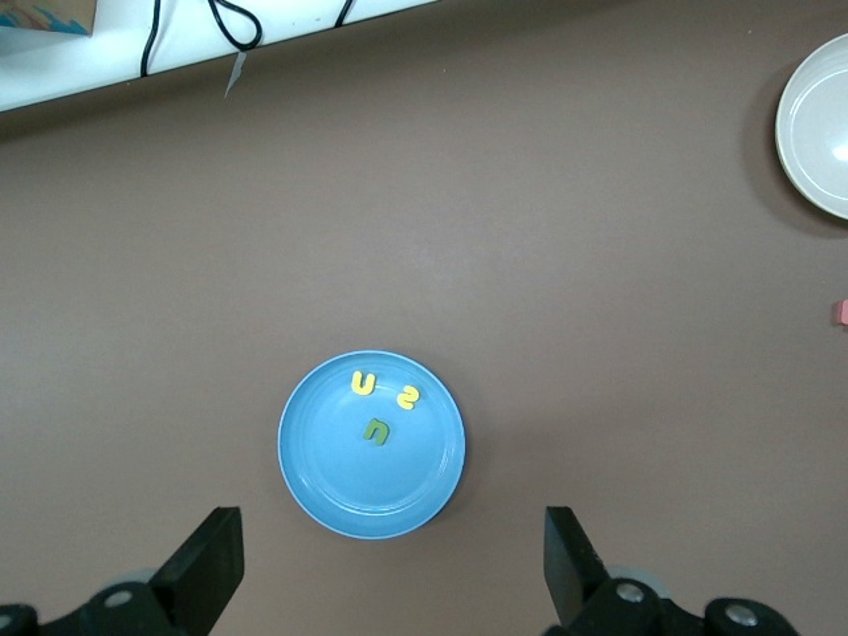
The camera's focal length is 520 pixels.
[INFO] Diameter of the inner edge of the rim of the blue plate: 0.187 m
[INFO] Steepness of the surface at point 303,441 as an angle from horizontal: 18°
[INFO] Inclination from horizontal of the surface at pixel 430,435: 5°
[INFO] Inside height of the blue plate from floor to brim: 0.015 m
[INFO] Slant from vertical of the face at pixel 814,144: 89°
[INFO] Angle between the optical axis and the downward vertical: 4°
